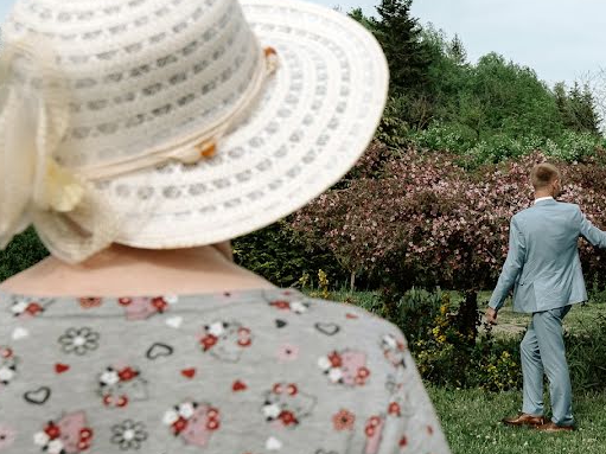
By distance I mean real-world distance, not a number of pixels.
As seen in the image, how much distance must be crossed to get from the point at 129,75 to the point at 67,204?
180 millimetres

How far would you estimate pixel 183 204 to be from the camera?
135 cm

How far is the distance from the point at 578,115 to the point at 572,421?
191 feet

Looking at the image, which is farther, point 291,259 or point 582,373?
point 291,259

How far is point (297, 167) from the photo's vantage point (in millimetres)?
1436

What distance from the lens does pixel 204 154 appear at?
1382 millimetres

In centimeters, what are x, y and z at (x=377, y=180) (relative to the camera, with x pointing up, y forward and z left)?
(52, 1152, -83)

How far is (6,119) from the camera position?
1315 millimetres

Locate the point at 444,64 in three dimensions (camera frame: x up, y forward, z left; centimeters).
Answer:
(1145, 7240, -994)

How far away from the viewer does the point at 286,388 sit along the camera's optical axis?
1249 millimetres

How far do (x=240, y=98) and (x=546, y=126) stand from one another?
6465cm

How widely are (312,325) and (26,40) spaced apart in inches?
20.2

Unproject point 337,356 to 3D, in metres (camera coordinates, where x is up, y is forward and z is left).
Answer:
(-0.16, 1.27, -0.04)

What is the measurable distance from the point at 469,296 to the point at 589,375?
1.51m

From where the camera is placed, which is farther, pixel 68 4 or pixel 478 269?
pixel 478 269

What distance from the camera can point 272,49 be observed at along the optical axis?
61.5 inches

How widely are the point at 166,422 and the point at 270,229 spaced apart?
19782 millimetres

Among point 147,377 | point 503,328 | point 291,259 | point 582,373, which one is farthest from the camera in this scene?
point 291,259

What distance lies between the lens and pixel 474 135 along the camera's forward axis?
5191 cm

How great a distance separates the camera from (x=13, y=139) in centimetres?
130

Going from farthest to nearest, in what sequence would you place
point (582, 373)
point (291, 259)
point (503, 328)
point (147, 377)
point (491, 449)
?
point (291, 259), point (503, 328), point (582, 373), point (491, 449), point (147, 377)

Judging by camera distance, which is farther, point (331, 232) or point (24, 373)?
point (331, 232)

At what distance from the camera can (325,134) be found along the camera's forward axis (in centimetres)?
149
